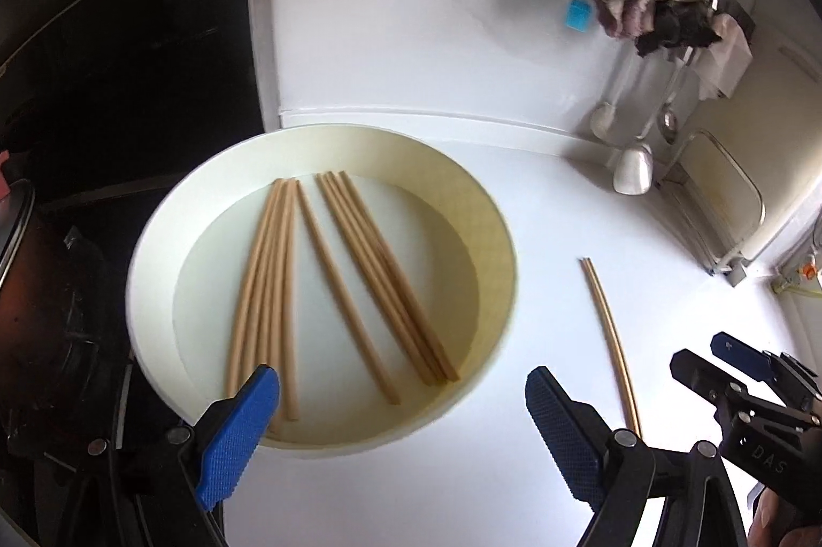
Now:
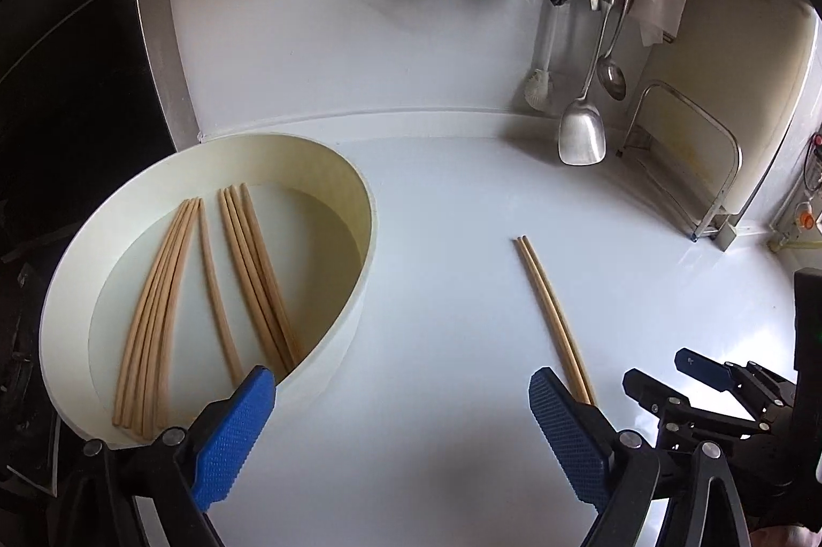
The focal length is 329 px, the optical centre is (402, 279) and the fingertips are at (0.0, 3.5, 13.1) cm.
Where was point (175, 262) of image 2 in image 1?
[284, 243]
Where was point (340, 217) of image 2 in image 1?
[450, 223]
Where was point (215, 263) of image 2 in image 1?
[330, 249]
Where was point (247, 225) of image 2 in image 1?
[360, 215]
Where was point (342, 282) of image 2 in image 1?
[466, 287]
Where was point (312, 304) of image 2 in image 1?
[439, 303]
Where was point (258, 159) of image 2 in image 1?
[363, 152]
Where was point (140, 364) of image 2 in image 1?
[255, 347]
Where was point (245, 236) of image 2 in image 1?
[361, 227]
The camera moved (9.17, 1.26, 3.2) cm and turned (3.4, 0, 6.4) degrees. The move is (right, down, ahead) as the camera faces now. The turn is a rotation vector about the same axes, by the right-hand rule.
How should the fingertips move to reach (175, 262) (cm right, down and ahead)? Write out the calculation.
Match in image 1: (284, 243)
Lens distortion: too large to triangulate
Depth by eye ~ 23.2 cm
Right of the camera ~ -19.5 cm
Down from the camera ~ -1.5 cm
Offset = (right, down, depth) - fingertips = (-19.5, -1.5, 23.2) - (0.0, 3.5, 13.1) = (-19.5, -5.0, 10.1) cm
Between the fingers? no
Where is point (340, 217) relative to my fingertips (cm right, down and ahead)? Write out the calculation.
Match in image 1: (450, 223)
Lens distortion: small
Without the rotation = (450, 223) rotated by (-3.4, 0, -6.4) degrees = (444, 238)
Parallax in x = 444 - 340 = 104 px
Pixels from centre = 444 - 402 = 42 px
Depth = (focal length * move right - pixels from centre * move ahead) / parallax = (329 * 9.17 - 42 * 3.2) / 104 = (3016.93 - 134.4) / 104 = 2882.53 / 104 = 27.7 cm
Right of the camera ~ -5.4 cm
Down from the camera ~ -5.4 cm
Offset = (right, down, depth) - fingertips = (-5.4, -5.4, 27.7) - (0.0, 3.5, 13.1) = (-5.4, -8.9, 14.6) cm
Between the fingers? no
